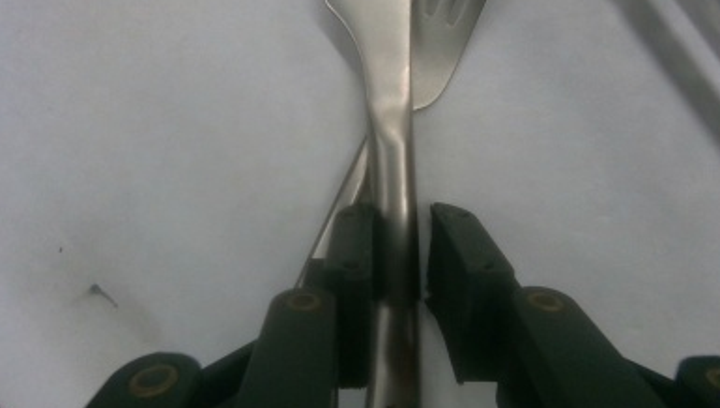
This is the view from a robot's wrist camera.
how far point (348, 45) from point (582, 124)
[centimeters] Format: JSON
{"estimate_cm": 6.6}
What's the distance from my viewpoint to point (464, 32)? [centimeters] Format: JSON
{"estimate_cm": 10.4}
Q: distance between point (382, 180) and point (464, 32)? [centimeters] Format: JSON
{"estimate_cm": 4.7}
the camera and point (582, 124) less than 20 cm apart? Format: JSON
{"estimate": true}
What is the Euclidean distance between point (629, 320) and point (676, 191)? [centimeters] Format: JSON
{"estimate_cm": 3.7}
Which is the far one, point (382, 180) or point (348, 45)? Format: JSON
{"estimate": "point (348, 45)"}
depth of point (629, 320)
[centimeters] Format: JSON
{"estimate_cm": 11.0}
